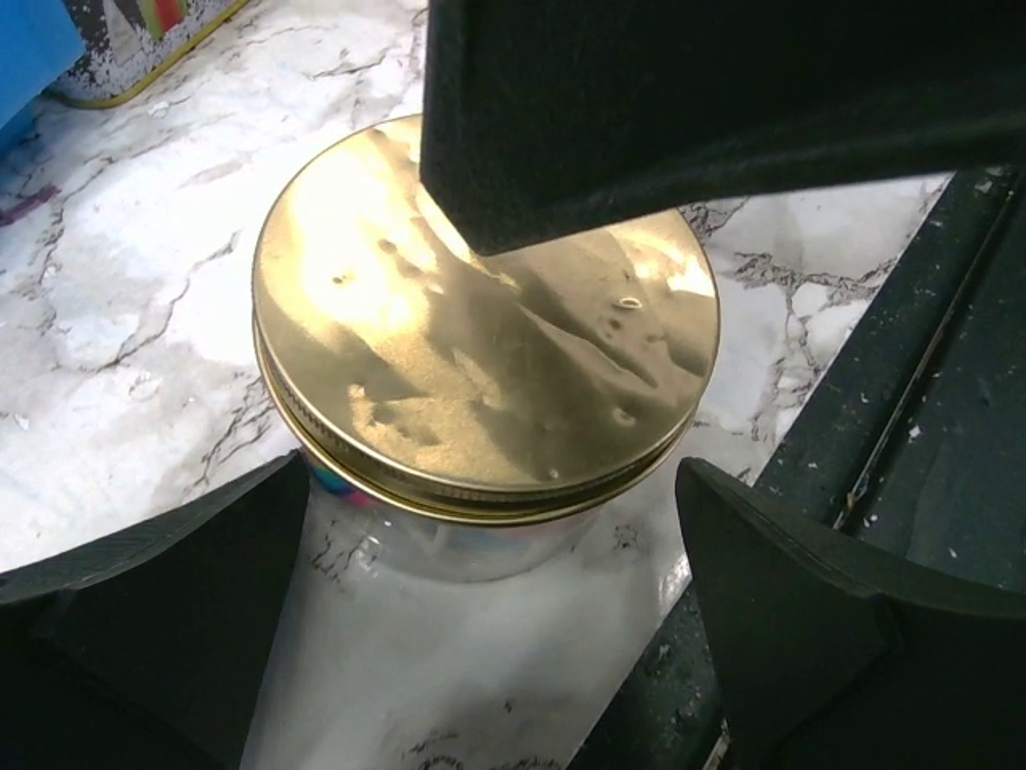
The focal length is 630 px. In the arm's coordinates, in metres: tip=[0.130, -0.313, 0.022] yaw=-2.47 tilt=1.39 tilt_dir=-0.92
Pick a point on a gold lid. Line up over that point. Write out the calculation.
Gold lid: pixel (504, 389)
Going straight down, the gripper lands at: (489, 472)
Gap right in the picture ~ -0.003 m
Gap up in the picture ~ -0.008 m (measured parallel to the ground, though from here the point appears above the landing spot)
Picture right, in the arm's axes = (cos(yaw), sin(yaw)) = (cos(-2.47), sin(-2.47)) = (-0.783, -0.622)
Picture up, in the arm's axes = (-sin(yaw), cos(yaw)) = (0.622, -0.783)
Move = gap right * picture right + gap up * picture up = -0.003 * (-0.783, -0.622) + (-0.008) * (0.622, -0.783) = (-0.003, 0.008) m
Target = tip + move = (0.130, -0.313) + (-0.003, 0.008) = (0.127, -0.305) m
Length of the move = sqrt((-0.003)**2 + 0.008**2) = 0.009 m
Lined up before moving (within 0.02 m)? 0.009 < 0.02, so yes
